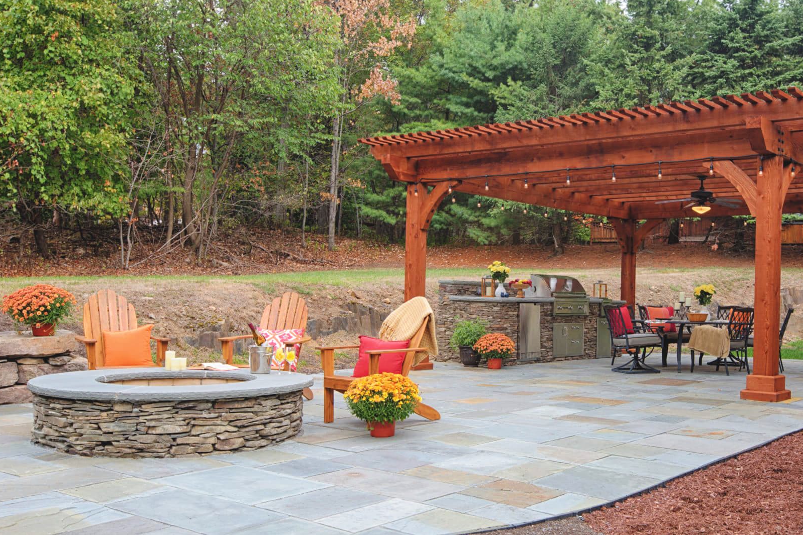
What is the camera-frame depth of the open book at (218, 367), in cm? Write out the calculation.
Edges: (202, 365), (239, 368)
Actual span parallel to the image plane ≈ 27.2 cm
Apparent span = √((239 − 202)² + (368 − 365)²) = 37 px
Focal length ≈ 770 px
Depth = focal length × actual span ÷ apparent span = 770 × 27.2 ÷ 37 = 566.1 cm
